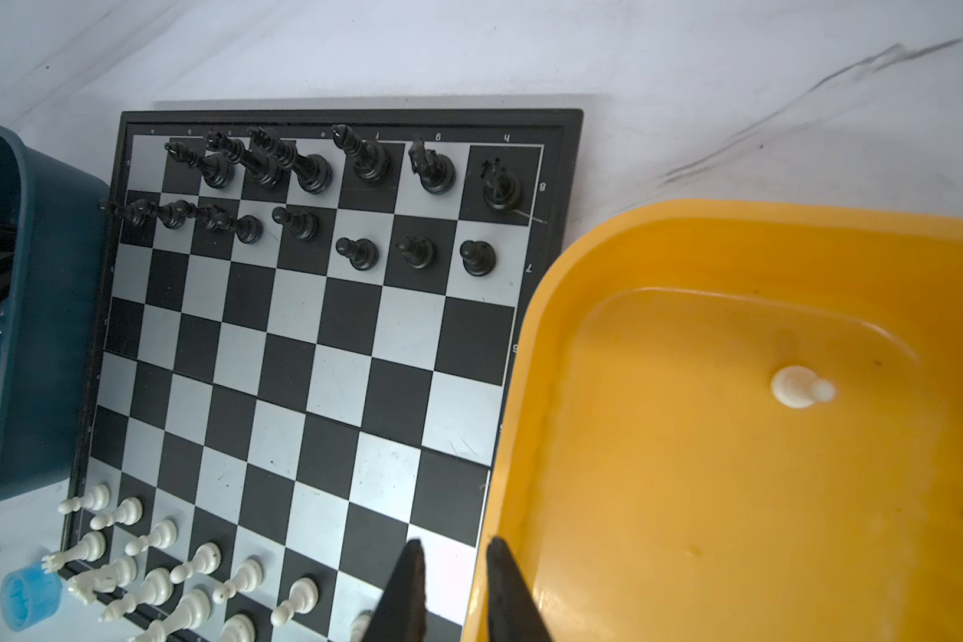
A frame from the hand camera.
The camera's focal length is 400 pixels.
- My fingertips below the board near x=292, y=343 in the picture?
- yes
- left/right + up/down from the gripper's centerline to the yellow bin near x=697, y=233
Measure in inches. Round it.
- 3 inches right, 2 inches up
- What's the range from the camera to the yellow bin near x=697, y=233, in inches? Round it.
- 5 inches
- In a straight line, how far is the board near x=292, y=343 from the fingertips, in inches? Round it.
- 6 inches
